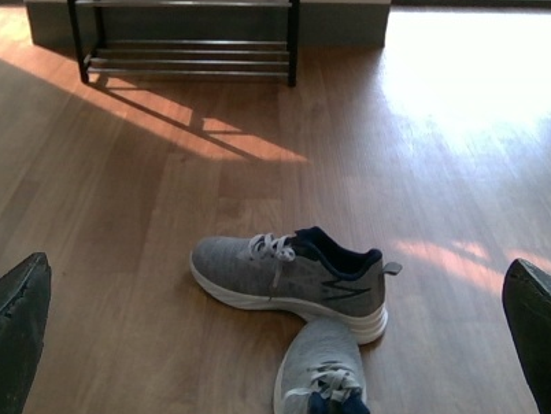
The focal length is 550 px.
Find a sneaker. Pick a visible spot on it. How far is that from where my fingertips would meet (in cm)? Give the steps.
Where the fingertips would meet: at (276, 273), depth: about 10.0 cm
Sneaker: at (302, 273), depth: about 66.7 cm
Ahead = object depth - fingertip depth = 66.7 - 10.0 = 56.7 cm
Right of the fingertips: about 7.6 cm
Down from the fingertips: about 12.8 cm
Total distance = sqrt(ahead^2 + right^2 + down^2) = sqrt(56.7^2 + 7.6^2 + 12.8^2) = 58.6 cm
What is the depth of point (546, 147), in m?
0.997
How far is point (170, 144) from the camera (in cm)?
101.1
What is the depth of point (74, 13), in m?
1.281
